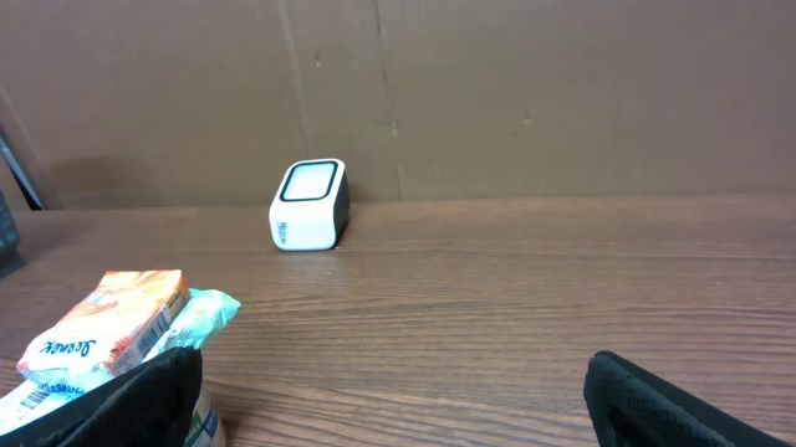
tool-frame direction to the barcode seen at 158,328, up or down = down
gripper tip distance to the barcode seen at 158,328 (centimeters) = 19.7
